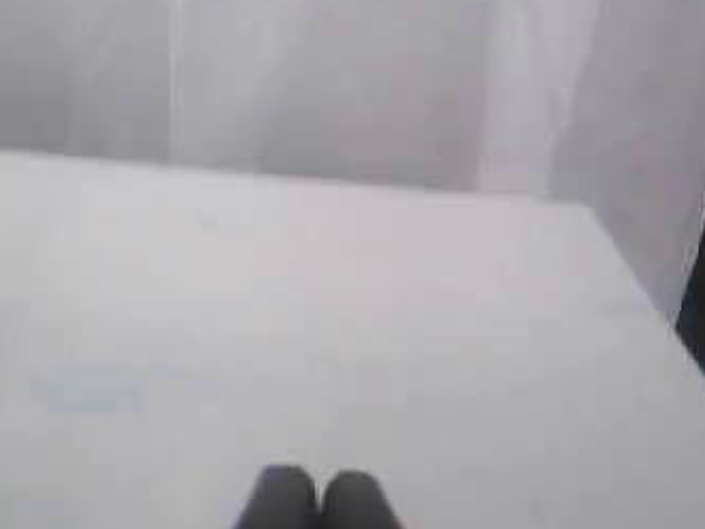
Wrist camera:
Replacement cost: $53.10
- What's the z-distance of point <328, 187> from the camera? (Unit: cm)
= 67.5
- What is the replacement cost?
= $53.10
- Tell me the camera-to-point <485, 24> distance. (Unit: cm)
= 69.1
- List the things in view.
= A white table, pale hanging sheeting, and two dark gripper fingertips.
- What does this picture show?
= A blurry view of a bare white tabletop with pale, translucent-looking sheeting behind it and two dark gripper tips at the bottom edge.
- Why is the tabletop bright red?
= It isn't red; it's white.
